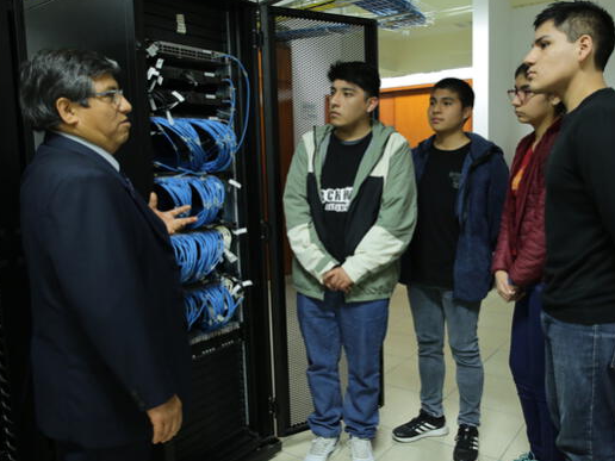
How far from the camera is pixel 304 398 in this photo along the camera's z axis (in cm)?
255

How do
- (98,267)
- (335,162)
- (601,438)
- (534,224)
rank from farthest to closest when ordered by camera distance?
(335,162), (534,224), (601,438), (98,267)

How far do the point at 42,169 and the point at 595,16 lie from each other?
1.40m

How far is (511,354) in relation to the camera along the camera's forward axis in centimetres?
200

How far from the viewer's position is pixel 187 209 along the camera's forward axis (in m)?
1.82

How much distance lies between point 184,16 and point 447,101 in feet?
3.57

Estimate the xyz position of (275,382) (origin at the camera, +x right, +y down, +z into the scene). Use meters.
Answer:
(-0.14, 0.67, 2.40)

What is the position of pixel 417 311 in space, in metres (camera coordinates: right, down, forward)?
(0.49, 0.36, 2.39)

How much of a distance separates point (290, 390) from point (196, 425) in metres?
0.50

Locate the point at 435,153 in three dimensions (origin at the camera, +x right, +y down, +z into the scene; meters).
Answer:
(0.55, -0.33, 2.32)

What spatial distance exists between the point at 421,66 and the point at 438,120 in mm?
7321

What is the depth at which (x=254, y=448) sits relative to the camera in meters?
2.28

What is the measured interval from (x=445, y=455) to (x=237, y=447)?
88 centimetres

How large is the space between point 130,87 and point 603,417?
5.58ft

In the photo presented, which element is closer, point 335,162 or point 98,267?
point 98,267

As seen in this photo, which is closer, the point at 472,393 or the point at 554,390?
the point at 554,390

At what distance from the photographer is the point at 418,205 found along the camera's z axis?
2.31 m

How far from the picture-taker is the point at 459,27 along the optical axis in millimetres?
8315

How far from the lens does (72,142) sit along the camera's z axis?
1.29 metres

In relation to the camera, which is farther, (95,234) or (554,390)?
(554,390)

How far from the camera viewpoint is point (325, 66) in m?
2.45

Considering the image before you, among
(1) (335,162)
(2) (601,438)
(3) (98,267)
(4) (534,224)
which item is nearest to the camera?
(3) (98,267)

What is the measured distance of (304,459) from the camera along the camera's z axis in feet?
7.54
